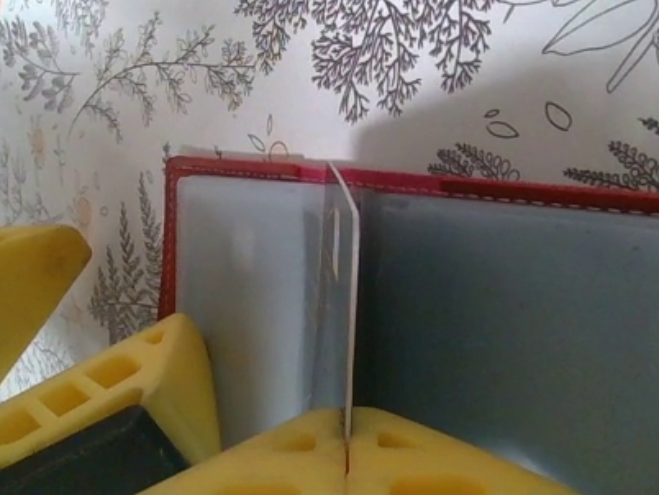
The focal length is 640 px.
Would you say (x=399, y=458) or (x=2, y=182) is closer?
(x=399, y=458)

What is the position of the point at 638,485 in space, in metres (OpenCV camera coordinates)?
(0.041, 0.032, 0.086)

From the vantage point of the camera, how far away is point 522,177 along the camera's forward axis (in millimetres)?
104

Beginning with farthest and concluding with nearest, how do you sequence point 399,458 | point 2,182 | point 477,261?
1. point 2,182
2. point 477,261
3. point 399,458

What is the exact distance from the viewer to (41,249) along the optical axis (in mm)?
220

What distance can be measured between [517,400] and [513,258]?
21 millimetres

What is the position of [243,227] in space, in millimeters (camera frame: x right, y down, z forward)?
(-21, -5, 154)

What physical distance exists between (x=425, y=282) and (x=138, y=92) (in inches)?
5.30

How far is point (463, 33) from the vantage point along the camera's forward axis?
0.109 m

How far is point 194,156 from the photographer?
7.11 inches

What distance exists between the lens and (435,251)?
4.30 inches

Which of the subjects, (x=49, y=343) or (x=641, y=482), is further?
(x=49, y=343)

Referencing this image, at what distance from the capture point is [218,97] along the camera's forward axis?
17.0cm

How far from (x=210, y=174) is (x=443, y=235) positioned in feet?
0.274

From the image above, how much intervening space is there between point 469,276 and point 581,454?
3.0 cm

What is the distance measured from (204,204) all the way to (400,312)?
0.233ft

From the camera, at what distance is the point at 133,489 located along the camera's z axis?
128mm

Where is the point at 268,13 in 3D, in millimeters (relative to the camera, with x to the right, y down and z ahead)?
(-15, -56, 150)

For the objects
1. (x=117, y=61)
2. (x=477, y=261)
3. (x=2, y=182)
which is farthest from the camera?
(x=2, y=182)

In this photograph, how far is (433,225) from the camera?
0.109m

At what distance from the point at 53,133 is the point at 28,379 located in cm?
12.5

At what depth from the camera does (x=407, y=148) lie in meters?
0.121

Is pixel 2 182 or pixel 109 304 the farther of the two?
pixel 2 182
